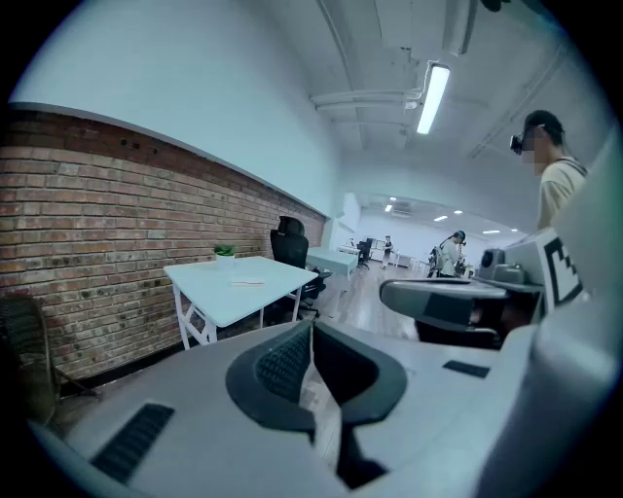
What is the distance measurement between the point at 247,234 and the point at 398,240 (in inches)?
218.34

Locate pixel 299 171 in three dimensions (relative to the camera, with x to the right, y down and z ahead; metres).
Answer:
(-0.144, -0.926, 1.643)

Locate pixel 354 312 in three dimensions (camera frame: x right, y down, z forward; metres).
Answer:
(0.678, 1.006, 2.133)

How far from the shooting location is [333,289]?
9.389 ft

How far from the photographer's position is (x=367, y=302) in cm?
252.5

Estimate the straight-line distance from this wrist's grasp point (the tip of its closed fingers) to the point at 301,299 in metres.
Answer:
1.39

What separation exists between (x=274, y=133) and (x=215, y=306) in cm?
141.5

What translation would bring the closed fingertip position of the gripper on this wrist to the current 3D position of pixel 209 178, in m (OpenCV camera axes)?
(-0.724, -0.549, 0.748)

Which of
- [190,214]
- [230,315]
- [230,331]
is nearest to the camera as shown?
[230,315]

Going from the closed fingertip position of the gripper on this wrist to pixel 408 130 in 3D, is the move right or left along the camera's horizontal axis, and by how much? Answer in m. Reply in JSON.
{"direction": "right", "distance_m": 1.514}

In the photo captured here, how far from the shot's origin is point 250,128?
0.88m

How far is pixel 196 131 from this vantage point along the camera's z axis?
564 mm

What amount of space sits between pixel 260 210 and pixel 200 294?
1086 mm

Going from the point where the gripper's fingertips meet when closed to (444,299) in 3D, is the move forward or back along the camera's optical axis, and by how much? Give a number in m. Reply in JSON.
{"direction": "back", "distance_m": 0.032}

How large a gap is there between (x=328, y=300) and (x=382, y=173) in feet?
9.22

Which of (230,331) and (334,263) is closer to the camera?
(230,331)

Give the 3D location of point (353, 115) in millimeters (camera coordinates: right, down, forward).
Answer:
(703, -2210, 1881)

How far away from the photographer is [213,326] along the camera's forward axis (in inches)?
17.54

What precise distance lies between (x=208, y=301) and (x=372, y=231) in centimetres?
583.6

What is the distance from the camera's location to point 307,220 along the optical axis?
2.43 metres

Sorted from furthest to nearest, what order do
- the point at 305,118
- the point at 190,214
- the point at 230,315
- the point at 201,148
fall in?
1. the point at 305,118
2. the point at 190,214
3. the point at 201,148
4. the point at 230,315

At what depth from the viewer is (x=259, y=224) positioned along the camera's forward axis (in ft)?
4.71

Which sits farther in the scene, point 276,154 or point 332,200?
point 332,200

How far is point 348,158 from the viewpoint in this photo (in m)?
3.02

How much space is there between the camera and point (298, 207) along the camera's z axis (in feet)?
6.79

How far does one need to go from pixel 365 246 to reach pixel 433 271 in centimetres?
323.4

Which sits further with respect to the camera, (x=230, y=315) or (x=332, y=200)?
(x=332, y=200)
